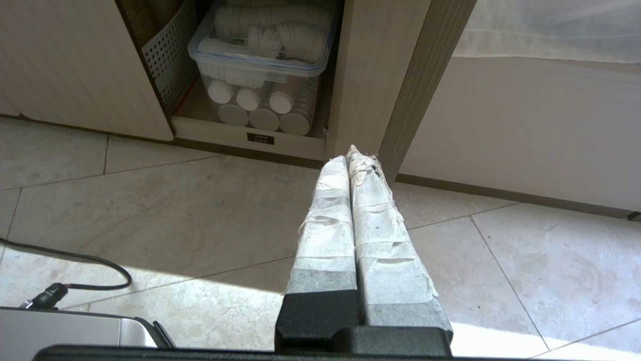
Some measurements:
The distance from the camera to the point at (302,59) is 0.811 metres.
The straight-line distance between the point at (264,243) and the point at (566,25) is 0.730 metres.
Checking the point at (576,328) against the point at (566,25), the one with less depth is the point at (566,25).
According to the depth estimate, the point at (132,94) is 0.741 metres from the camera.
